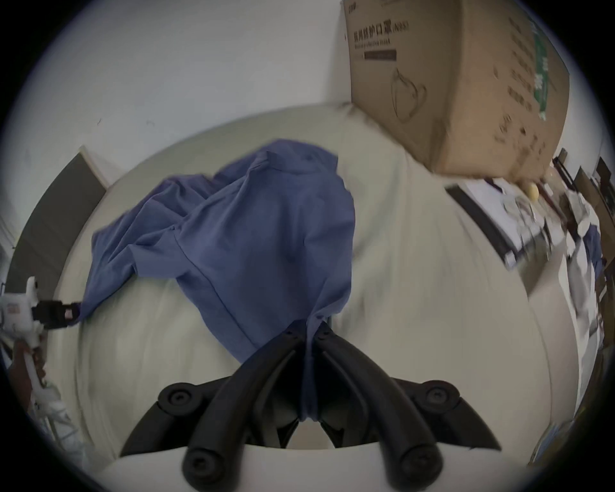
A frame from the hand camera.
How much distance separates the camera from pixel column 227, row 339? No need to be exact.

5 inches.

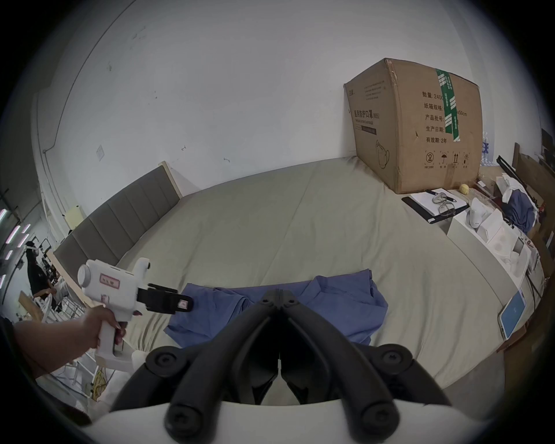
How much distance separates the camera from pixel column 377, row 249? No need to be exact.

14 inches.

